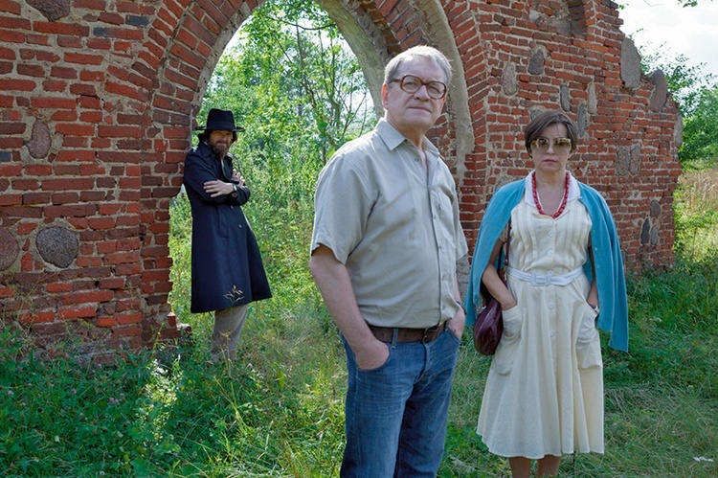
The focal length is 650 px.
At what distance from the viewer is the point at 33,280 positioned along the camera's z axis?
4156 millimetres

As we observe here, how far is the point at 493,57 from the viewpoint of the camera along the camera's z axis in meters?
6.54

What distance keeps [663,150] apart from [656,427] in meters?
5.13

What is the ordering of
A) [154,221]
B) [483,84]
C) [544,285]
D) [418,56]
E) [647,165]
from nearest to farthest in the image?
[418,56] → [544,285] → [154,221] → [483,84] → [647,165]

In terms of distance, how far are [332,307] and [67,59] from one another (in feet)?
9.83

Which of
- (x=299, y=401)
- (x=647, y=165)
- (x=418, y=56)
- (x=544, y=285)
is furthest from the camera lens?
(x=647, y=165)

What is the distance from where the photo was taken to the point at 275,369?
4.37 meters

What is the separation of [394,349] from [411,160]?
699 millimetres

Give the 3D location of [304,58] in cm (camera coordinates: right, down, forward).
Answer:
(-128, -426, 1543)

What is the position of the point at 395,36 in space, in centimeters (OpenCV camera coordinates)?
(36, -196, 633)

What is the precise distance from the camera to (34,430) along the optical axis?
334 centimetres

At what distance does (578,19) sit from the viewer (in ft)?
24.3

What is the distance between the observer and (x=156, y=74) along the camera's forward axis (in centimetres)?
464

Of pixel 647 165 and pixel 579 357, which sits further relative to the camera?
pixel 647 165

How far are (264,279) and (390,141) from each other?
281 cm

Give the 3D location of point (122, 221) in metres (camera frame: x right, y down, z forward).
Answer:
(-1.61, -0.12, 4.43)

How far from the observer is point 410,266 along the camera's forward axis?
234cm

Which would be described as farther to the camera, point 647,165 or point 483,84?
point 647,165

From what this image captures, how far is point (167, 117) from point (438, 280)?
10.1 feet

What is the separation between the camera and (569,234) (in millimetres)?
3258

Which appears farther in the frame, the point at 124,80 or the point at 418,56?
the point at 124,80

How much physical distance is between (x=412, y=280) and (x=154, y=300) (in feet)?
9.98

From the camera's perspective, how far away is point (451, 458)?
3.77 m
